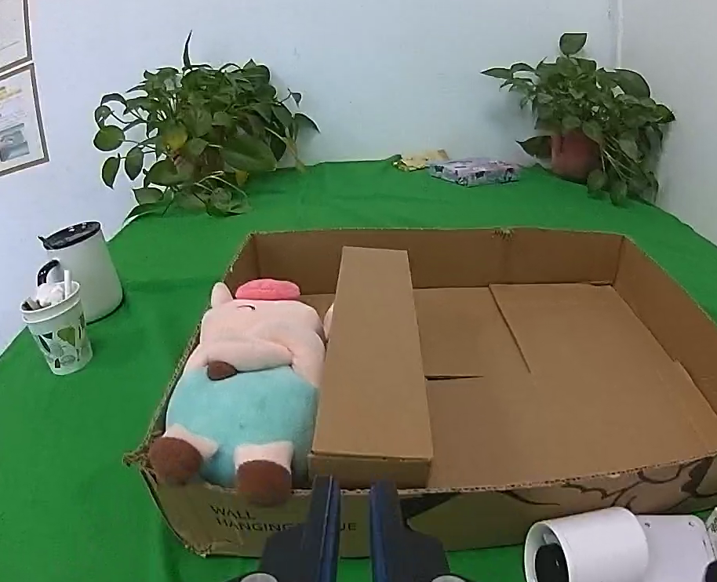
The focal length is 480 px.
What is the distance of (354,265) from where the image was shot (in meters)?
0.418

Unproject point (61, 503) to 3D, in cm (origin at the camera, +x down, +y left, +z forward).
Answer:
(15.2, 22.7, 28.8)

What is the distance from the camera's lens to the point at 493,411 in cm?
37.4

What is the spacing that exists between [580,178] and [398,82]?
53.1cm

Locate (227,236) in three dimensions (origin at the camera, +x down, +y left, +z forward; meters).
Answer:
(-0.095, 0.217, 0.785)

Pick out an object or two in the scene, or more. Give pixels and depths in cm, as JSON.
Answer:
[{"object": "green cloth", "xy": [36, 450], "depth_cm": 33.7}]

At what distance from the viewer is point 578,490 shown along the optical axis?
23.0 cm

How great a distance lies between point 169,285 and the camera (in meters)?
0.614

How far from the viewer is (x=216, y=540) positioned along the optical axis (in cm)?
24.9

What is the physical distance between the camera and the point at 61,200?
1.282 m

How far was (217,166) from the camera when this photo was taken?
97.9cm

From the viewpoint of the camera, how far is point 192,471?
212mm

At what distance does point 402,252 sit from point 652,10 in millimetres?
1094

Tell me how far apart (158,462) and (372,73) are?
1197mm

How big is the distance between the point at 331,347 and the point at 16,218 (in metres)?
1.515

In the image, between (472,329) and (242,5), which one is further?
(242,5)

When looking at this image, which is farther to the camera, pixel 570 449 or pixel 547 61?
pixel 547 61

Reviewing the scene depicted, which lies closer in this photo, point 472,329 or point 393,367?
point 393,367
